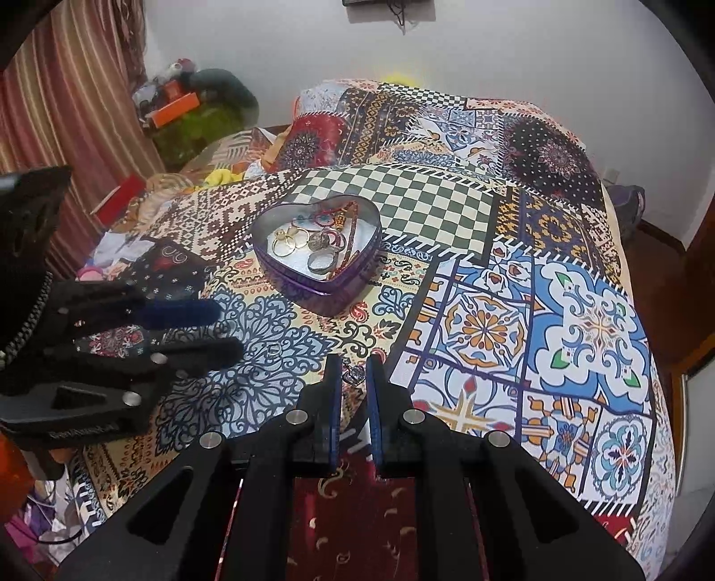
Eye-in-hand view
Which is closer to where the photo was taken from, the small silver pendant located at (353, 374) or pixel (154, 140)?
the small silver pendant located at (353, 374)
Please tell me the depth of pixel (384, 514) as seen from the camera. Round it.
about 3 inches
